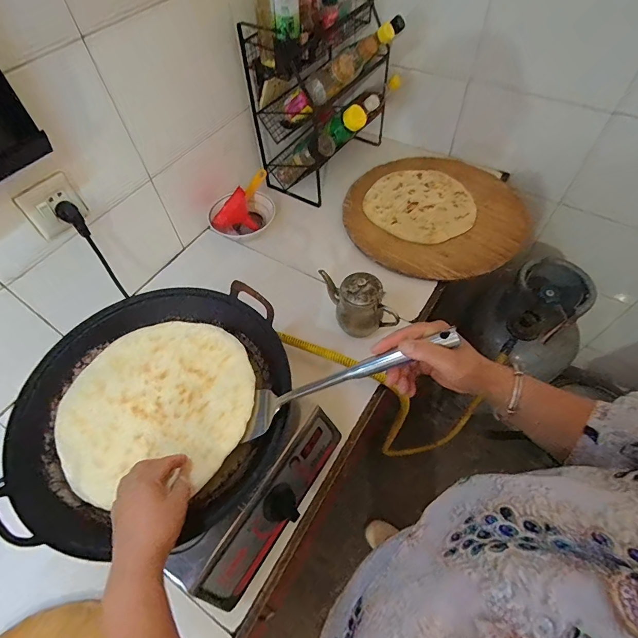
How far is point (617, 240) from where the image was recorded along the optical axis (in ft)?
3.586

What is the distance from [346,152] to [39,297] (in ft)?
2.871

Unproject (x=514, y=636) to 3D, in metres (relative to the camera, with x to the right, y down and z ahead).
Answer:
(0.110, 0.179, 0.211)

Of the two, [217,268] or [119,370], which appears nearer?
[119,370]

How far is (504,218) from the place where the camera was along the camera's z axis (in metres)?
0.951

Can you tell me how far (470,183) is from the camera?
1.000 metres

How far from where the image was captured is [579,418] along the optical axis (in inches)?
15.16

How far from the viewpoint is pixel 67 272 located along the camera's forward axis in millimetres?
701

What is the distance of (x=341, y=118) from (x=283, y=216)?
0.914ft

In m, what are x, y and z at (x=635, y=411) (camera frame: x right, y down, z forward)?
(0.307, 0.090, 0.364)

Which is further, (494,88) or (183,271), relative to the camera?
(494,88)

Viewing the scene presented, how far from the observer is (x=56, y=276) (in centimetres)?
69.1

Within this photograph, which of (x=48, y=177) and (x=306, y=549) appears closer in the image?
(x=48, y=177)

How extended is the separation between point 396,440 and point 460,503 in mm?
1009

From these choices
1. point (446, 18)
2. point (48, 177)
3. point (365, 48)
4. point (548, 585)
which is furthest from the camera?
point (446, 18)

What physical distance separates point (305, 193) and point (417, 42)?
0.529 meters

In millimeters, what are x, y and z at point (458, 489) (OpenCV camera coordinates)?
(134, 164, 361)

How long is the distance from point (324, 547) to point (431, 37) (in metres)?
1.566

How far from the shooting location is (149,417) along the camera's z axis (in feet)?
1.741

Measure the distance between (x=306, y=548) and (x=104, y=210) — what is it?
1172 millimetres

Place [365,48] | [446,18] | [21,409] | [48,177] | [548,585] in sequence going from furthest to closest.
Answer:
[446,18]
[365,48]
[48,177]
[21,409]
[548,585]

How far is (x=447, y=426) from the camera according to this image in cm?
125.8

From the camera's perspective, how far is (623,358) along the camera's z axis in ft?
4.225
